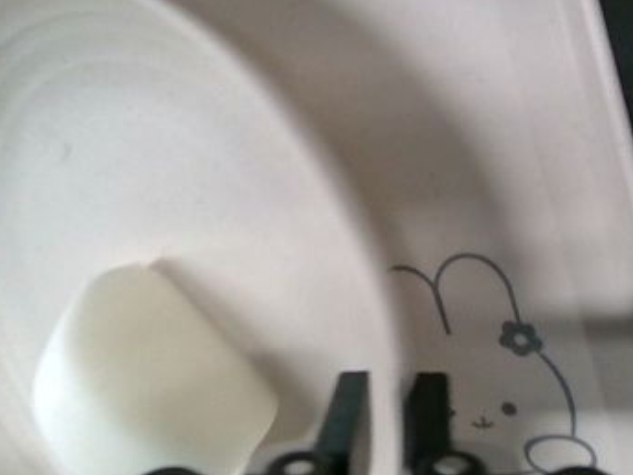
Locate the bun with one point. Answer: (x=153, y=376)
Which is farther from the spot the photo was taken from, pixel (x=334, y=149) or pixel (x=553, y=66)? Answer: Pixel (x=334, y=149) is farther.
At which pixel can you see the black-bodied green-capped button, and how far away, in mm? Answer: This photo doesn't show any black-bodied green-capped button.
